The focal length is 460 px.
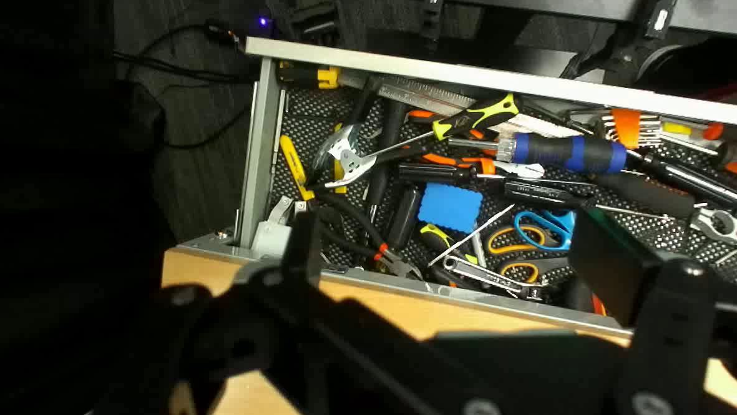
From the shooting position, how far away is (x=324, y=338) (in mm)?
92

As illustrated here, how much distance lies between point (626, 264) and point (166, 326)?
4.66 inches

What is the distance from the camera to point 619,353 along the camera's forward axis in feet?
0.243

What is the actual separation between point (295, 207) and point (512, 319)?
0.960 feet

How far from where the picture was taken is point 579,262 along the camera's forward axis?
0.152 m

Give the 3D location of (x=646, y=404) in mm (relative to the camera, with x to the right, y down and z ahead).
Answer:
(42, 30, 68)

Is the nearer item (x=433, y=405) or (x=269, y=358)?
(x=433, y=405)

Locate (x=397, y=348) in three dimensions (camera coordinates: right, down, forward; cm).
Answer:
(0.5, 2.5, 8.1)

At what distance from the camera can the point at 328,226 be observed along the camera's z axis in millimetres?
577

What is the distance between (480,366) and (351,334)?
26mm

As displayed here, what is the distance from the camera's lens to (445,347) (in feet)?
0.249

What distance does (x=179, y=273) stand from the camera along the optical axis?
534 millimetres

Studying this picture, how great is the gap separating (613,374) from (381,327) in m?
0.040

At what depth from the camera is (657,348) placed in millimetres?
75

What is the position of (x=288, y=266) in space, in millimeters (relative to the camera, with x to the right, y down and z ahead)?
(-21, 15, 119)

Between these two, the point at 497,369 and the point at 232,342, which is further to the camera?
the point at 232,342

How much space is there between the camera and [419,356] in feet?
0.252

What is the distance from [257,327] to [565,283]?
1.630ft

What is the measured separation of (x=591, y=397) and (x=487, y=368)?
0.020 meters

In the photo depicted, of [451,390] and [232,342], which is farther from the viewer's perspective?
[232,342]

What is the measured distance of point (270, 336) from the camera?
0.116 metres
